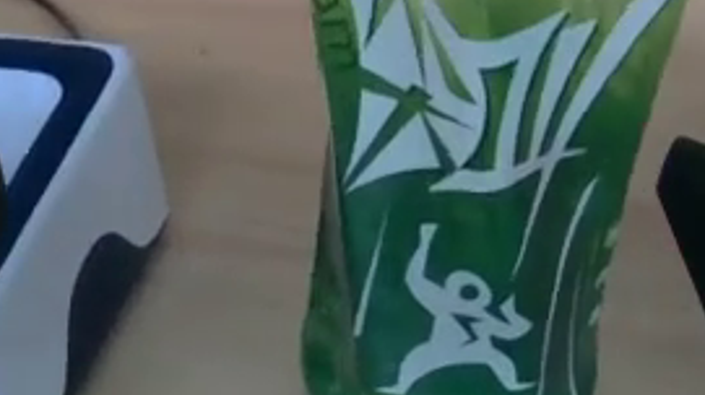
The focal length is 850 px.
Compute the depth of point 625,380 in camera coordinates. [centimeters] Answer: 24
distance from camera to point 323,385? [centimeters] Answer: 20
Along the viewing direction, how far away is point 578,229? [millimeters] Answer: 157
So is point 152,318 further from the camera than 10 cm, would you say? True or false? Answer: True.
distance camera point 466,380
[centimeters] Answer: 18
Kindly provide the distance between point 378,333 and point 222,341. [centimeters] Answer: 9
